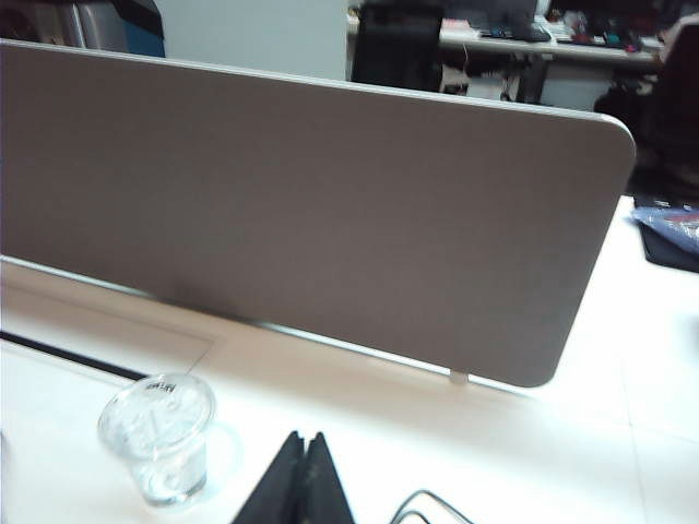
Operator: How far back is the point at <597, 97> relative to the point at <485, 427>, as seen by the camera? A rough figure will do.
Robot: roughly 274 cm
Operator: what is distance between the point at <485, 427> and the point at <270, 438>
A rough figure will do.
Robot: roughly 24 cm
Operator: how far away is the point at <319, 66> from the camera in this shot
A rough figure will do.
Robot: roughly 224 cm
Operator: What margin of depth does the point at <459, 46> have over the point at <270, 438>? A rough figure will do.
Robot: roughly 274 cm
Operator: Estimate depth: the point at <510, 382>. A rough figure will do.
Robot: roughly 60 cm
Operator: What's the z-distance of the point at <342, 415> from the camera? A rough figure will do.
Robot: roughly 58 cm
